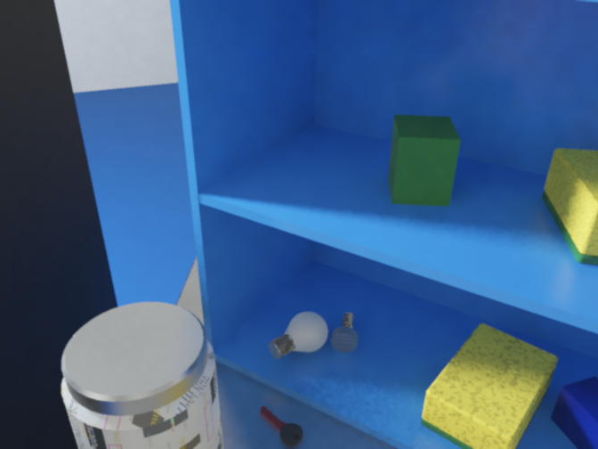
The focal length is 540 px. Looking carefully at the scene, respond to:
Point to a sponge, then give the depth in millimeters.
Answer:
[488, 391], 404 millimeters

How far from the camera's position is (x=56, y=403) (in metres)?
1.022

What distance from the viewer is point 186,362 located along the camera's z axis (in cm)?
30.1

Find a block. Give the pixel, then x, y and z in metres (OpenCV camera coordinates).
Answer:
(423, 159), at (0.087, -0.045, 0.375)

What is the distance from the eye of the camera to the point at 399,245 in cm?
34.6

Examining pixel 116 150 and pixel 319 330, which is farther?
pixel 116 150

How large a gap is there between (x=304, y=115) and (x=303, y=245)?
0.148m

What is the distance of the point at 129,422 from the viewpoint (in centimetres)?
28.7

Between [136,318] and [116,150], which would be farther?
[116,150]

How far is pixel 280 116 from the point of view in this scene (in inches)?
18.74

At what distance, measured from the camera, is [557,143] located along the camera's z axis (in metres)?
0.423

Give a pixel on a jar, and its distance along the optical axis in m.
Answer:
[142,380], 0.289 m

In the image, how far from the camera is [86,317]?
1.135 m

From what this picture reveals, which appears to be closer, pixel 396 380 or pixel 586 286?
pixel 586 286

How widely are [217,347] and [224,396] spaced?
51 millimetres

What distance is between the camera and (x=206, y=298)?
0.457 metres

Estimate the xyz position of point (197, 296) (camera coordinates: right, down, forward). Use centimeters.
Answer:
(-10.8, 7.6, 57.1)

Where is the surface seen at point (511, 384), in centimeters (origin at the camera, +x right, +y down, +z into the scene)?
(16.3, 12.3, 41.0)

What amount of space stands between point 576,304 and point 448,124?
0.157 m
